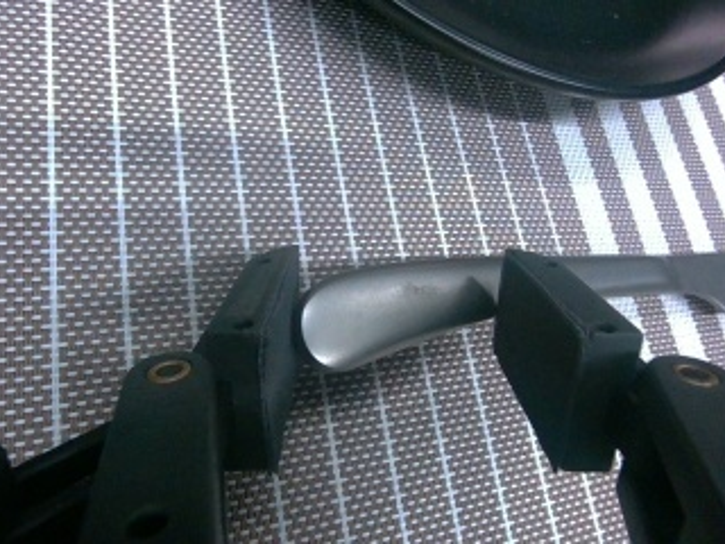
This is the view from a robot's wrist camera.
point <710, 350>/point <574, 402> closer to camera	Point <574, 402>.
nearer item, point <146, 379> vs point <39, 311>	Point <146, 379>.
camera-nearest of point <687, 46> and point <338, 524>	Point <338, 524>.
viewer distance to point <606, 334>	70 millimeters.
